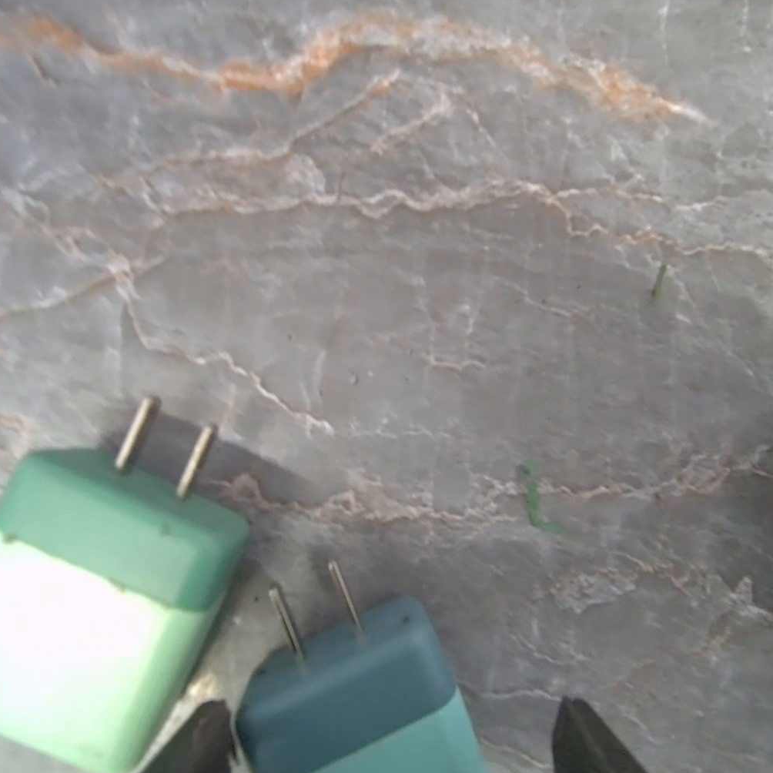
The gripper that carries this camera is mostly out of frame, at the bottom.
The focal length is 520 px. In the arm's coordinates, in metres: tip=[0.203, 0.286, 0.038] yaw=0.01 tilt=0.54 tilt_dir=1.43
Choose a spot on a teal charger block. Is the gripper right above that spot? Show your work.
Teal charger block: at (367, 759)
Where the gripper would land: (391, 736)
Error right in the picture ≈ -0.005 m
Error up in the picture ≈ -0.003 m
Picture right, in the arm's axes = (cos(yaw), sin(yaw)) = (cos(0.01), sin(0.01)) = (1.000, 0.010)
Picture up, in the arm's axes = (-sin(yaw), cos(yaw)) = (-0.010, 1.000)
Move = error right × picture right + error up × picture up = -0.005 × (1.000, 0.010) + (-0.003) × (-0.010, 1.000) = (-0.005, -0.003) m
New position = tip + move = (0.203, 0.286) + (-0.005, -0.003) = (0.198, 0.283) m
Length of the move = √((-0.005)² + (-0.003)²) = 0.006 m
Lined up (within 0.02 m)? 0.006 < 0.02, so yes
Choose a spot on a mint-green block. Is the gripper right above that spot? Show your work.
Mint-green block: at (78, 609)
Where the gripper would land: (391, 736)
Error right in the picture ≈ -0.057 m
Error up in the picture ≈ 0.023 m
Picture right, in the arm's axes = (cos(yaw), sin(yaw)) = (cos(0.01), sin(0.01)) = (1.000, 0.010)
Picture up, in the arm's axes = (-sin(yaw), cos(yaw)) = (-0.010, 1.000)
Move = error right × picture right + error up × picture up = -0.057 × (1.000, 0.010) + 0.023 × (-0.010, 1.000) = (-0.057, 0.022) m
New position = tip + move = (0.203, 0.286) + (-0.057, 0.022) = (0.146, 0.308) m
Length of the move = √((-0.057)² + 0.022²) = 0.061 m
Lined up (within 0.02 m)? 0.061 ≥ 0.02, so no
